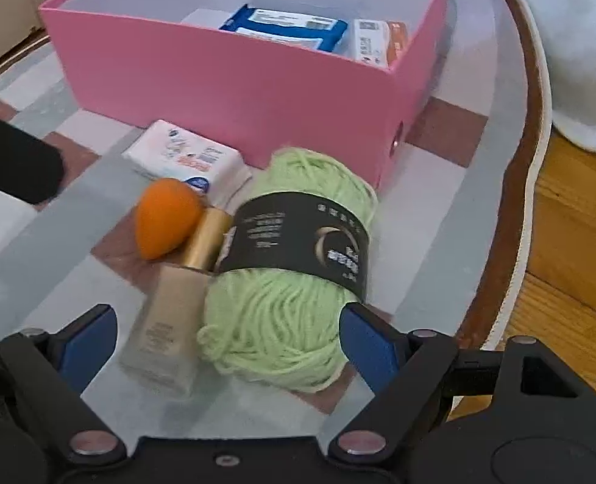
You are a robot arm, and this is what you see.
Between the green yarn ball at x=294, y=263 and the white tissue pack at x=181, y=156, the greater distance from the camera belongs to the white tissue pack.
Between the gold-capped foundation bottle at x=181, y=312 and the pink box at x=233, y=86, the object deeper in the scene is the pink box.
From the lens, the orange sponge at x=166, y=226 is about twenty-six centimetres away.
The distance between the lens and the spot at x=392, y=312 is twenty-six centimetres.
